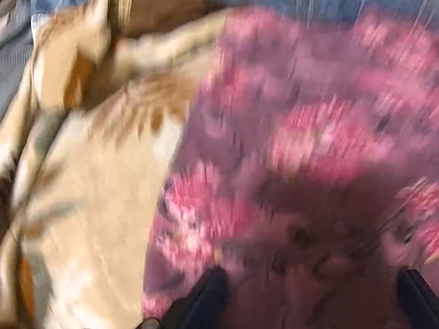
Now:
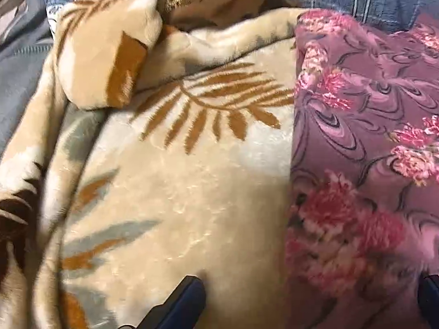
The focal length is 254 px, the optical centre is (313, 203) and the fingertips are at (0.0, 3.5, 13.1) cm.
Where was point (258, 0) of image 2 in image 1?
[199, 6]
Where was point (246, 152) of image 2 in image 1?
[156, 145]
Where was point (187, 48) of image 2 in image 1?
[131, 54]
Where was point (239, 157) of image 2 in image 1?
[150, 149]
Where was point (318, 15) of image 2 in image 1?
[240, 18]
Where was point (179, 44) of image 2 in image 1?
[125, 51]
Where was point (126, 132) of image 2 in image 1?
[77, 127]
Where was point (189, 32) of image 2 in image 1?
[137, 38]
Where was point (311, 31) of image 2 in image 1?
[230, 33]
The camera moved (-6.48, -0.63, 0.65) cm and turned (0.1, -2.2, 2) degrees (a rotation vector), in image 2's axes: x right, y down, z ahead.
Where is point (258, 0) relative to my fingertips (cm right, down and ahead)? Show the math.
In image 1: (199, 6)
Lens distortion: too large to triangulate
Depth by eye ≈ 18.4 cm
Right of the camera ≈ -5.3 cm
Down from the camera ≈ -19.8 cm
From the fingertips = (right, down, depth) - fingertips = (-5.3, -19.8, 18.4) - (0.0, 3.5, 13.1) = (-5.3, -23.3, 5.3) cm
Would the fingertips close on that exact spot? no
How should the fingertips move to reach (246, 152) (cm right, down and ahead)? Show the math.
In image 1: (156, 145)
Lens distortion: too large to triangulate
Depth by eye ≈ 14.6 cm
Right of the camera ≈ -4.0 cm
Down from the camera ≈ -3.1 cm
From the fingertips = (right, down, depth) - fingertips = (-4.0, -3.1, 14.6) - (0.0, 3.5, 13.1) = (-4.0, -6.6, 1.5) cm
Would the fingertips close on that exact spot? no
